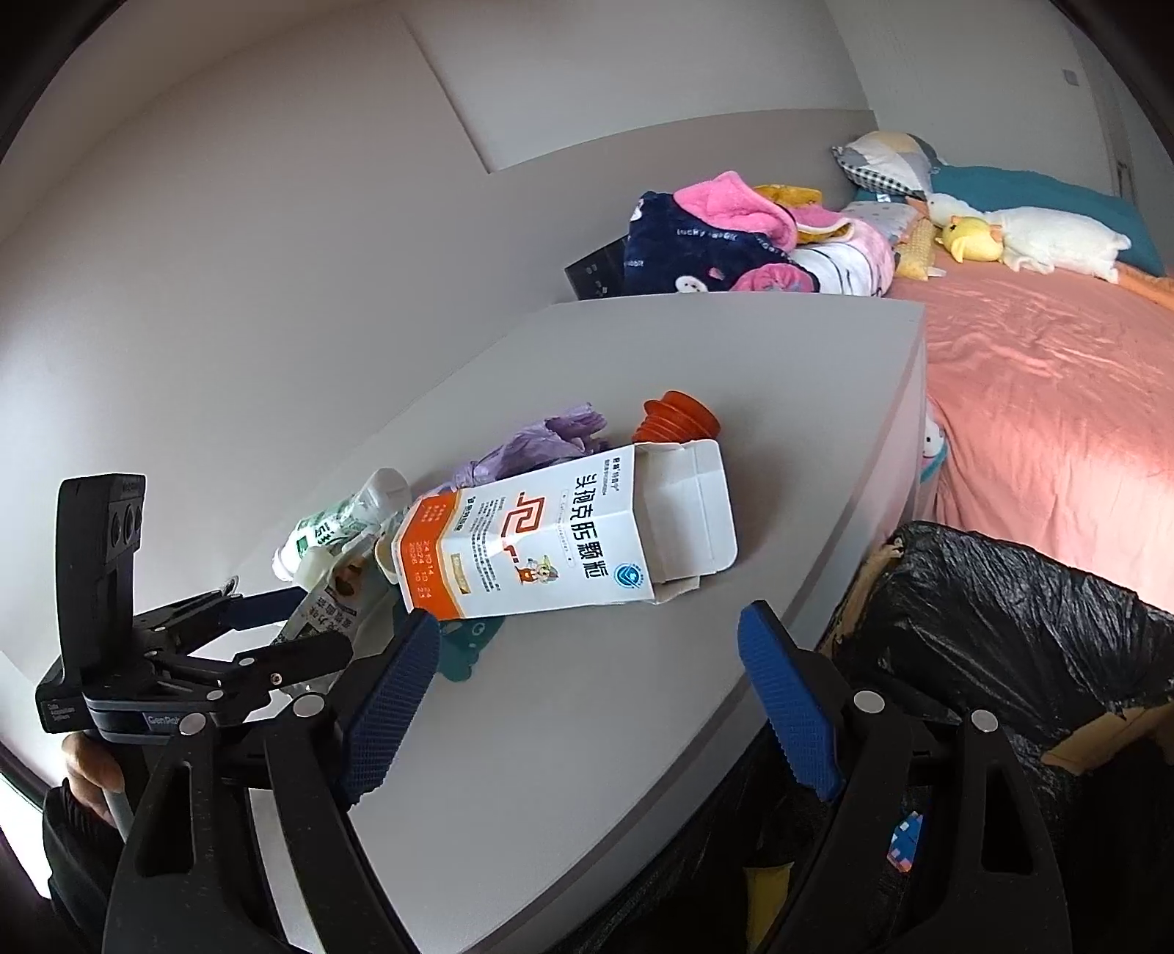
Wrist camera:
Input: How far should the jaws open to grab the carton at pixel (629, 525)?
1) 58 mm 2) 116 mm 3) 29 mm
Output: 1
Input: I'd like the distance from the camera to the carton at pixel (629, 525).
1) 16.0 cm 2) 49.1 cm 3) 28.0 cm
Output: 1
